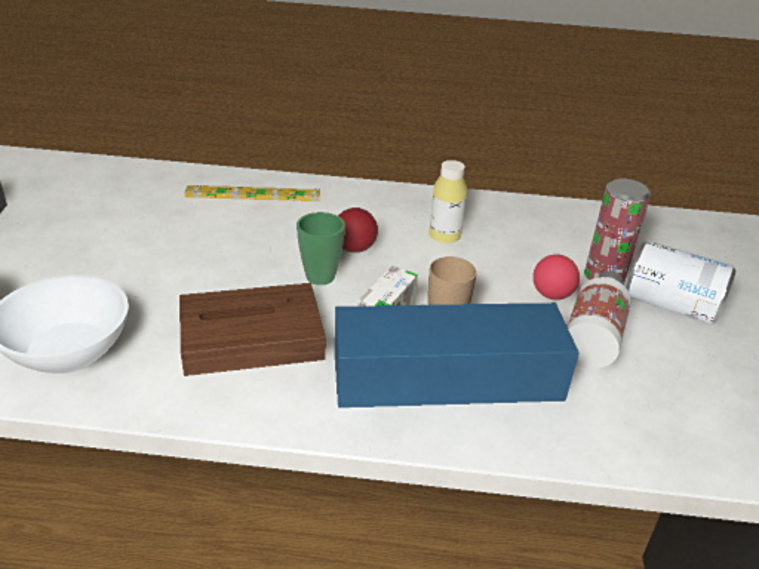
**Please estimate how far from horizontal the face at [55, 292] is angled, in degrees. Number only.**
66

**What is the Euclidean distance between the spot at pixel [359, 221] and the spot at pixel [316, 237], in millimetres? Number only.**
97

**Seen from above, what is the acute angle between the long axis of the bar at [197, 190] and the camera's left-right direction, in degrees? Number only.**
1

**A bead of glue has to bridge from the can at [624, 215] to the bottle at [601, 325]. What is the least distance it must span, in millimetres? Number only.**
24

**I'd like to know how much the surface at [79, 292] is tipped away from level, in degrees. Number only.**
64

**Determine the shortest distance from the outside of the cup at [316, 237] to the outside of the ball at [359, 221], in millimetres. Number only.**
24

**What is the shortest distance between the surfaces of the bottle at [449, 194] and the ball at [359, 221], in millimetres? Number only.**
81

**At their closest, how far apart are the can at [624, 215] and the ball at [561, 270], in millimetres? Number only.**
34

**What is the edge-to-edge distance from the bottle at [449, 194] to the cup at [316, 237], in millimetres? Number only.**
151

